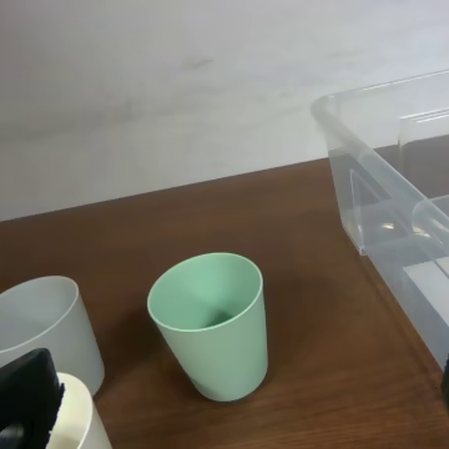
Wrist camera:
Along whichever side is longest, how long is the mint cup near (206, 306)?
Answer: approximately 0.101 m
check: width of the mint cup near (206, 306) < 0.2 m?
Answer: yep
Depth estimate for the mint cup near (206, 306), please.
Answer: approximately 0.312 m
